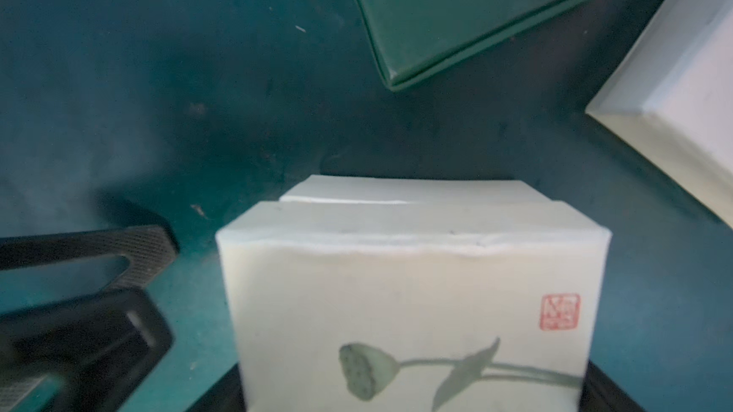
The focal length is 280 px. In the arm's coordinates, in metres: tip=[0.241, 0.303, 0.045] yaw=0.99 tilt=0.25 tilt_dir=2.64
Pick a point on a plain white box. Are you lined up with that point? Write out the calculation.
Plain white box: at (725, 106)
Where the gripper would land: (406, 359)
Offset right in the picture ≈ 0.086 m
Offset up in the picture ≈ 0.077 m
Picture right, in the arm's axes = (cos(yaw), sin(yaw)) = (cos(0.99), sin(0.99)) = (0.549, 0.836)
Picture up, in the arm's axes = (-sin(yaw), cos(yaw)) = (-0.836, 0.549)
Move = offset right * picture right + offset up * picture up = 0.086 * (0.549, 0.836) + 0.077 * (-0.836, 0.549) = (-0.017, 0.114) m
Target = tip + move = (0.241, 0.303) + (-0.017, 0.114) = (0.224, 0.417) m
Length of the move = sqrt((-0.017)^2 + 0.114^2) = 0.115 m
Lined up (within 0.02 m)? 0.115 >= 0.02, so no
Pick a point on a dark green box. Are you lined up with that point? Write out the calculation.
Dark green box: at (483, 9)
Where the gripper would land: (406, 359)
Offset right in the picture ≈ 0.019 m
Offset up in the picture ≈ 0.099 m
Picture right, in the arm's axes = (cos(yaw), sin(yaw)) = (cos(0.99), sin(0.99)) = (0.549, 0.836)
Picture up, in the arm's axes = (-sin(yaw), cos(yaw)) = (-0.836, 0.549)
Move = offset right * picture right + offset up * picture up = 0.019 * (0.549, 0.836) + 0.099 * (-0.836, 0.549) = (-0.072, 0.070) m
Target = tip + move = (0.241, 0.303) + (-0.072, 0.070) = (0.169, 0.373) m
Length of the move = sqrt((-0.072)^2 + 0.070^2) = 0.100 m
Lined up (within 0.02 m)? 0.100 >= 0.02, so no
